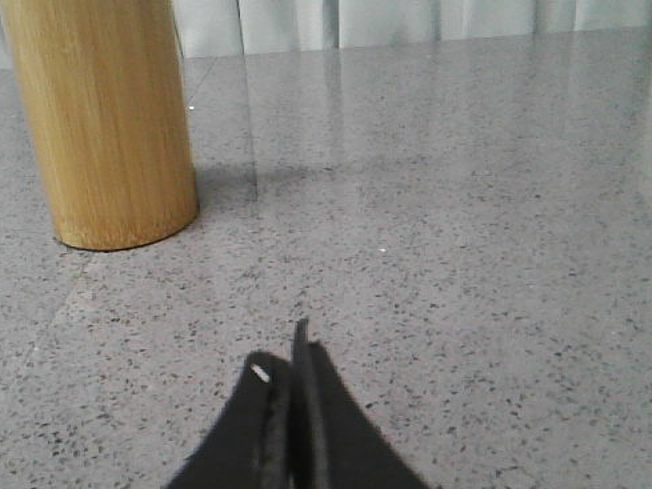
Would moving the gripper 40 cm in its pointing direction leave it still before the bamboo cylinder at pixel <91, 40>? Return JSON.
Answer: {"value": false}
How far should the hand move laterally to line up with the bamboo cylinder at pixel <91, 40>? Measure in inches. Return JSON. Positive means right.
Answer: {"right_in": -3.4}
